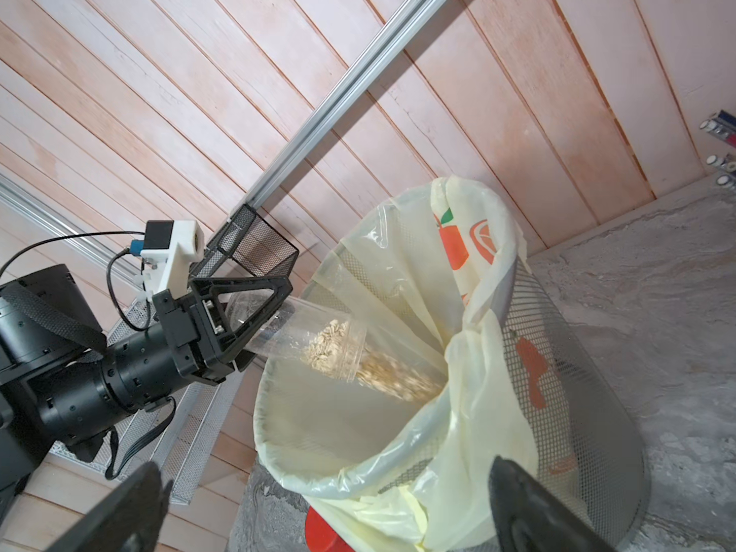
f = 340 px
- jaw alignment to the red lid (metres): left: 0.008; down: 0.310
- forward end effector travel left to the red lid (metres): 0.152
